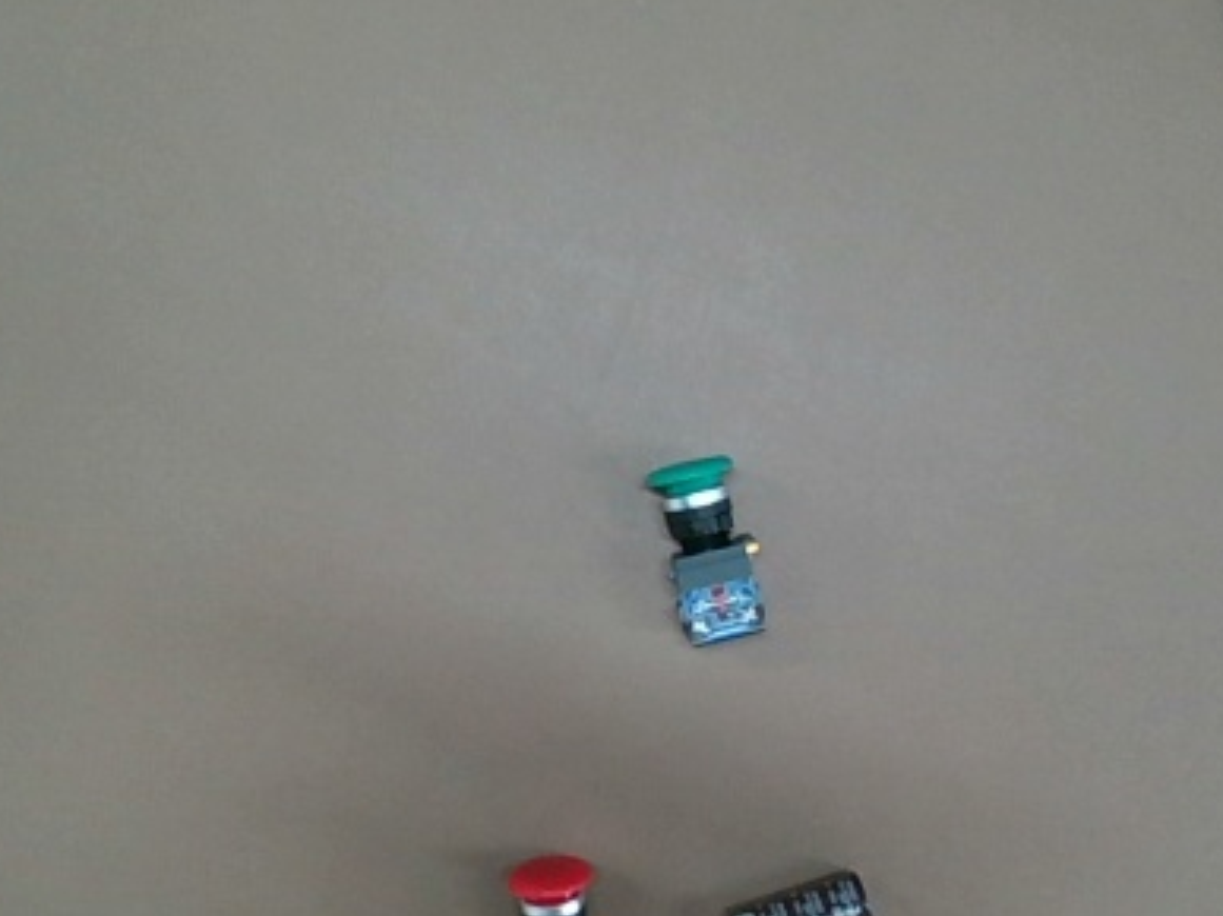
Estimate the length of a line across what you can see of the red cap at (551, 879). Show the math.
Physical size ≈ 3.7 cm
Opposite edges: (510, 879), (592, 879)
Size in the image = 592 - 510 = 82 px
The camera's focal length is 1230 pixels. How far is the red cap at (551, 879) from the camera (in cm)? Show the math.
Depth = focal length × physical size / size in the image = 1230 × 3.7 / 82 = 55.5 cm
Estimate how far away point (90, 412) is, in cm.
55.4
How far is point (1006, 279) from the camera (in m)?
0.54
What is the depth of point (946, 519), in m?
0.55
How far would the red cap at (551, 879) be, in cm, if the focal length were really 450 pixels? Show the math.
Depth = focal length × physical size / size in the image = 450 × 3.7 / 82 = 20.3 cm
